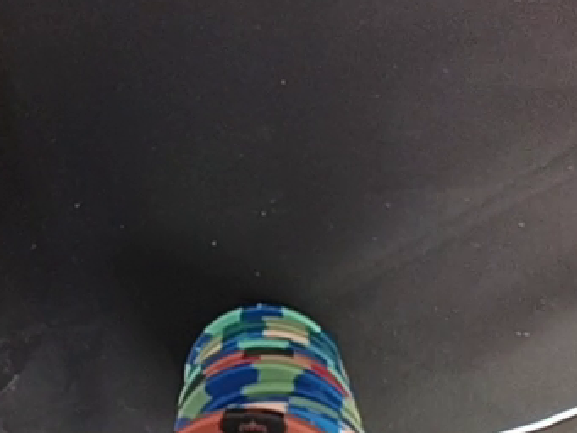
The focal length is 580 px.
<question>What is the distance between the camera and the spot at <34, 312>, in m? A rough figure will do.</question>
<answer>0.14 m.</answer>
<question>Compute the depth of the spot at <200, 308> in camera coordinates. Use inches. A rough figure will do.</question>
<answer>5 in.</answer>
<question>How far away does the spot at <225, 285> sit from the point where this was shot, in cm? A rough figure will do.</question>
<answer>14 cm.</answer>
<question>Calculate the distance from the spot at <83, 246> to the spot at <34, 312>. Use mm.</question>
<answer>24 mm.</answer>
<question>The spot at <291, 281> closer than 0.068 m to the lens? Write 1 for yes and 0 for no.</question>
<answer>0</answer>
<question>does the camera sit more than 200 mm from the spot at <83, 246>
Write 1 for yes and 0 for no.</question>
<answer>0</answer>
